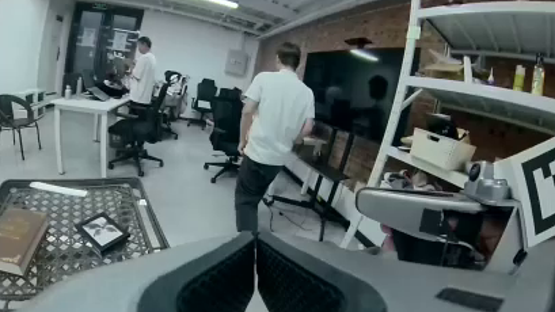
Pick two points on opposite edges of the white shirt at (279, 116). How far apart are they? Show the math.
Actual size ≈ 62.1 cm
Edge pixels: (279, 71), (279, 164)
Apparent size = 164 - 71 = 93 px
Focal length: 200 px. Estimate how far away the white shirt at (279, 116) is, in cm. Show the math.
Distance from the camera = focal length · actual size / apparent size = 200 · 62.1 / 93 = 133.5 cm
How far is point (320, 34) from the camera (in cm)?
284.5
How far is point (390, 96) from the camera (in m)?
1.273
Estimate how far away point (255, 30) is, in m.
4.816
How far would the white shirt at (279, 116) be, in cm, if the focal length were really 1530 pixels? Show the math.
Distance from the camera = focal length · actual size / apparent size = 1530 · 62.1 / 93 = 1021.6 cm
